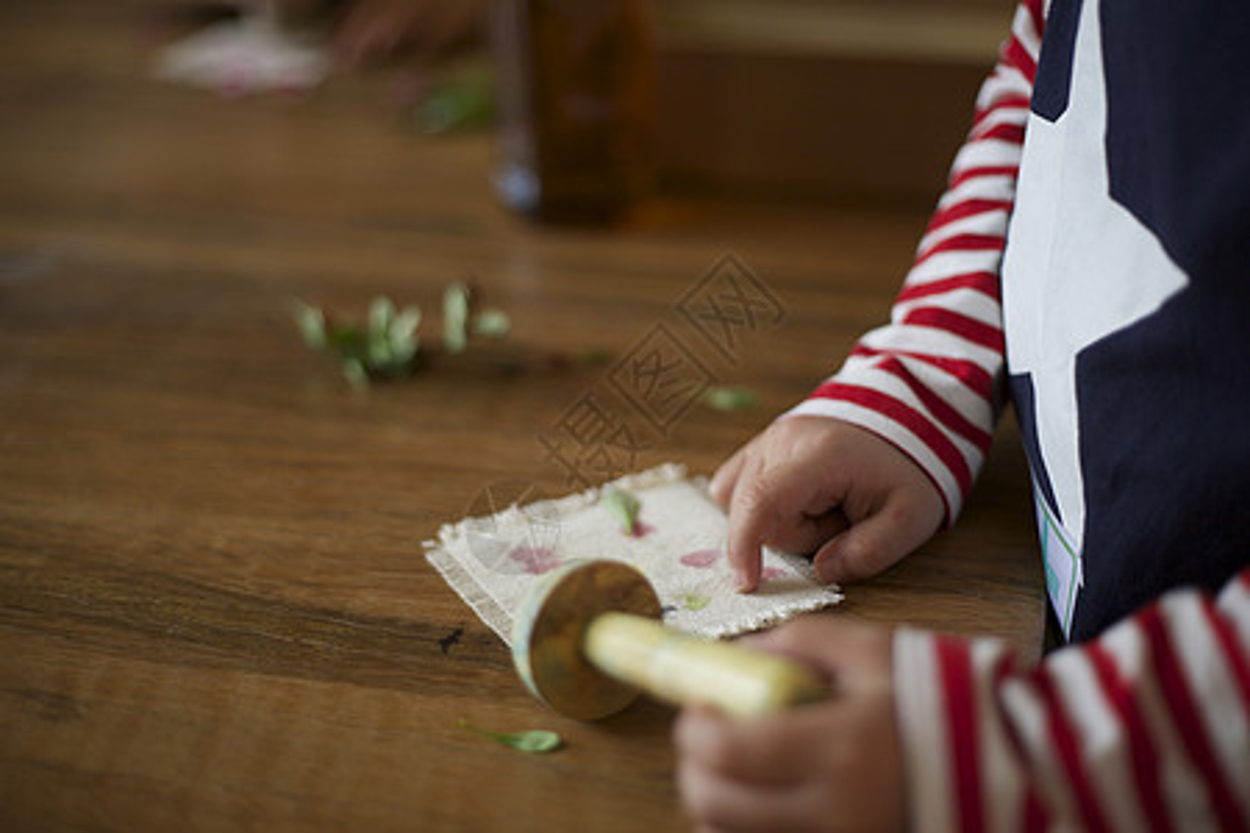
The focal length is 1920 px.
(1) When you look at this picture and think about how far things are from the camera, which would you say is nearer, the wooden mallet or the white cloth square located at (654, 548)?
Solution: The wooden mallet.
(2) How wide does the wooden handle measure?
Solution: 19 mm.
